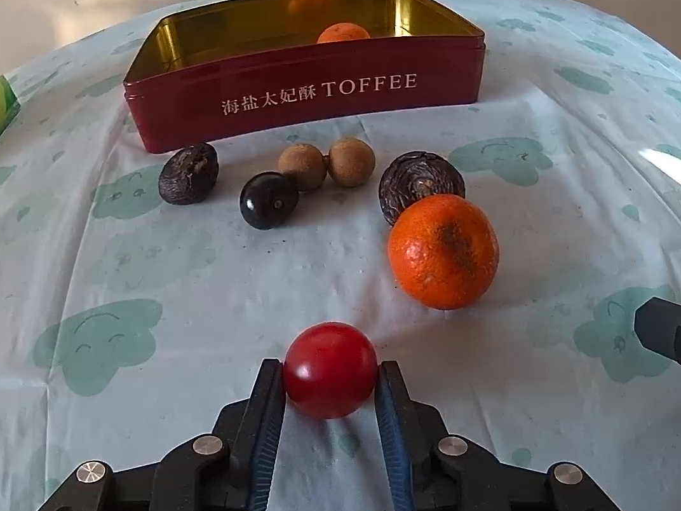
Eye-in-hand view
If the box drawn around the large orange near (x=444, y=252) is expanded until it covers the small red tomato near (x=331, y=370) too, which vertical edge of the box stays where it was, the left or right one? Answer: right
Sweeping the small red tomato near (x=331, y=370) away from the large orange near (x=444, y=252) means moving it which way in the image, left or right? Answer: left
